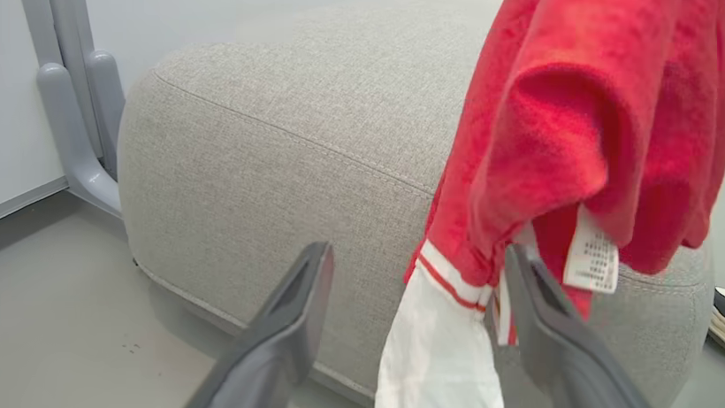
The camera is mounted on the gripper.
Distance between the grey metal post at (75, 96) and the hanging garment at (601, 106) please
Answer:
68.4 centimeters.
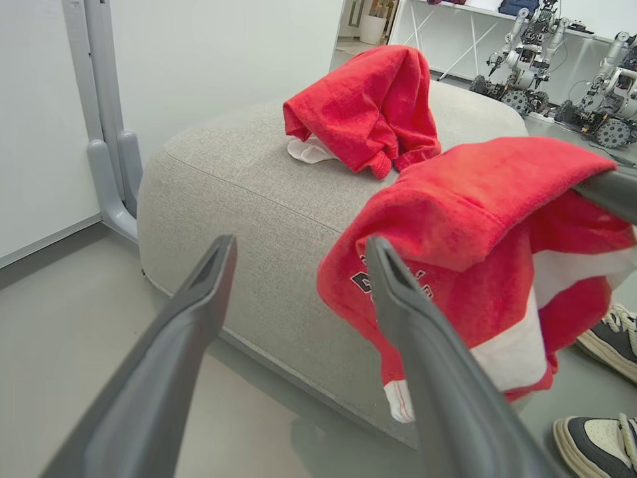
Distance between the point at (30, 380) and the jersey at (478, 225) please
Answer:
62.0 centimeters.
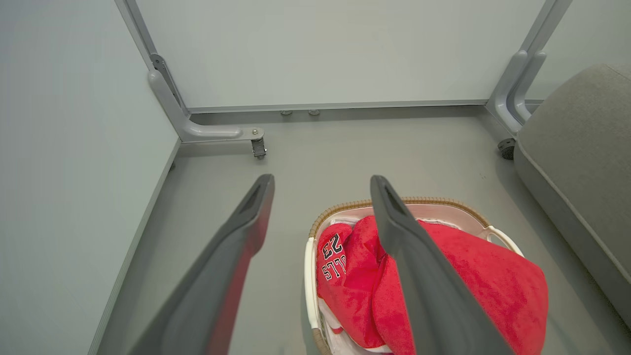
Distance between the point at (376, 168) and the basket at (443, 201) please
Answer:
26.1 centimeters.
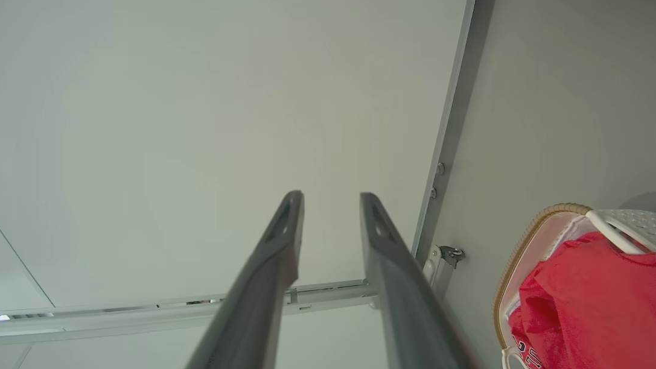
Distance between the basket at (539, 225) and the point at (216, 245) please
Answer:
76.2 centimeters.
